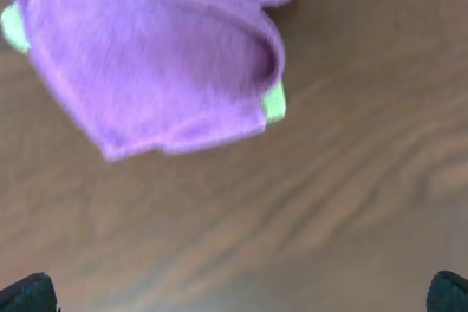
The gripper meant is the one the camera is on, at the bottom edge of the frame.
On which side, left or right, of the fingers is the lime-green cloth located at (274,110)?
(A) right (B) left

(A) right

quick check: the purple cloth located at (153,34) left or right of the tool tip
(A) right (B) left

(B) left

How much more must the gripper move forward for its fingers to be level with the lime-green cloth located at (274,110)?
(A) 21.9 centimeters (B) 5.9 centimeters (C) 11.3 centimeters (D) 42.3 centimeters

(A) 21.9 centimeters

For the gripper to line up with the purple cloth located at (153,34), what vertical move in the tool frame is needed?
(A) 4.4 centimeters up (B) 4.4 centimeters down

(A) 4.4 centimeters up

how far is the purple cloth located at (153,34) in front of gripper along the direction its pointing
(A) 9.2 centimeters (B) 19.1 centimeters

(B) 19.1 centimeters

